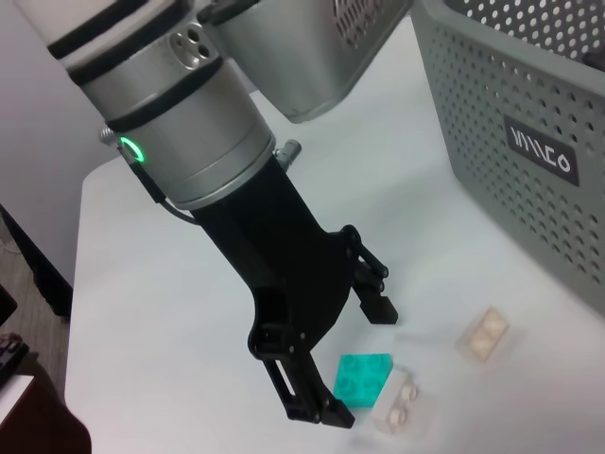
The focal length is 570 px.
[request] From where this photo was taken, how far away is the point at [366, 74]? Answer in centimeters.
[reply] Depth: 65.7 cm.
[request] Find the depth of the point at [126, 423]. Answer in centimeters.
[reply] It's 39.1 cm away.
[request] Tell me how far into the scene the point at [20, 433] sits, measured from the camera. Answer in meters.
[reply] It's 0.780 m away.
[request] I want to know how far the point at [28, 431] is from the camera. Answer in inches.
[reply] Maybe 31.2 in.
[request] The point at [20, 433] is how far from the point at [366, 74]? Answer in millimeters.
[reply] Approximately 654 mm.
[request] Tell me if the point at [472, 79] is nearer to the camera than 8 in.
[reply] nope
